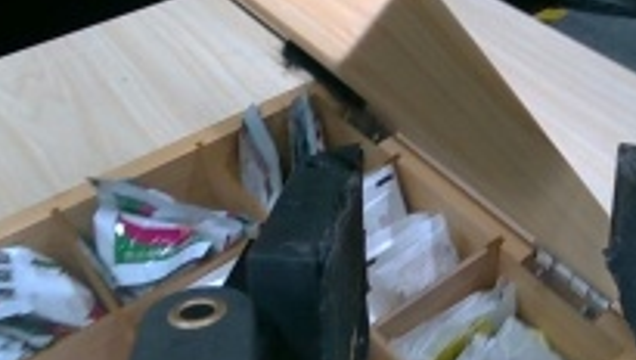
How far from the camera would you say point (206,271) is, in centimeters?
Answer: About 28.9 centimeters.
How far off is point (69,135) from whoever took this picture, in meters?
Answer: Estimated at 0.482 meters.
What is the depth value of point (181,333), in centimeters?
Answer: That's 7.0 centimeters.
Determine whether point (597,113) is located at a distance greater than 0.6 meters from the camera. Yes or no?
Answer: No.
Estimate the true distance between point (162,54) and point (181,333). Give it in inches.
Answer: Close to 19.7 inches.
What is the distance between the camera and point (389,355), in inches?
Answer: That's 9.8 inches.
